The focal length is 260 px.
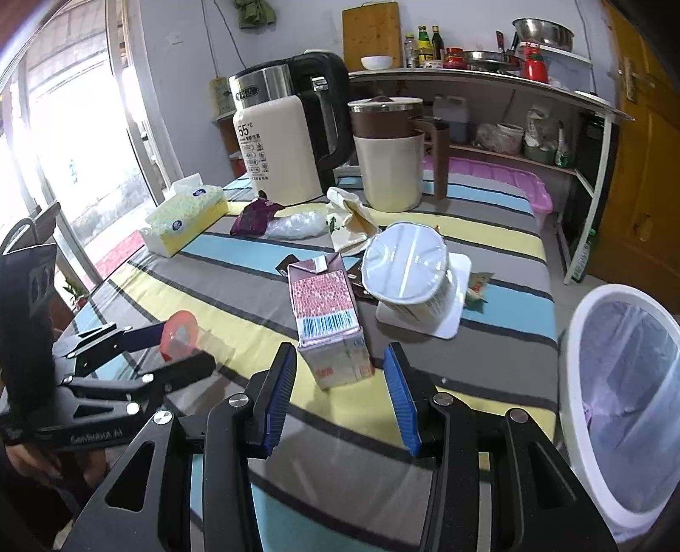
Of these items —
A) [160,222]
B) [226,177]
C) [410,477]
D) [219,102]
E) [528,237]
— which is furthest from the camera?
[226,177]

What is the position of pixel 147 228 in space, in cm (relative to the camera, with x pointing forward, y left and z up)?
(31.5, 29.1, 8.7)

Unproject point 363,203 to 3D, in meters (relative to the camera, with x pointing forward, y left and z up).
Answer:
(0.339, -0.034, 0.110)

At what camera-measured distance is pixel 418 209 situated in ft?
1.005

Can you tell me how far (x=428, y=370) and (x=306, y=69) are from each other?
359 mm

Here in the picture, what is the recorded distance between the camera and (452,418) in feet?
0.219

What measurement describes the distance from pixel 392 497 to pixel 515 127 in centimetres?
128.9

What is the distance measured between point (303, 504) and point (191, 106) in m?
1.541

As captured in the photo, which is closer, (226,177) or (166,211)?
(166,211)

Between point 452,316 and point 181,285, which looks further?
point 181,285

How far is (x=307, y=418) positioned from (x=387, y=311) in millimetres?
97

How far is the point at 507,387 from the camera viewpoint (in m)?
0.132

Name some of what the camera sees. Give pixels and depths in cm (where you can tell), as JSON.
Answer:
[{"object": "liner", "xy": [625, 395]}, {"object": "white instant-noodle cup", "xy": [406, 272], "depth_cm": 13.1}, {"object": "strawberry milk carton", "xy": [329, 321], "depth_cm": 13.4}]

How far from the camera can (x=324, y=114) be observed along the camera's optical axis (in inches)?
12.35

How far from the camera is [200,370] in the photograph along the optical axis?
5.66 inches

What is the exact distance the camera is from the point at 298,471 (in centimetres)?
12.0

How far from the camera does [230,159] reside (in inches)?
51.01

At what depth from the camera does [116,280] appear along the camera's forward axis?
0.321 meters
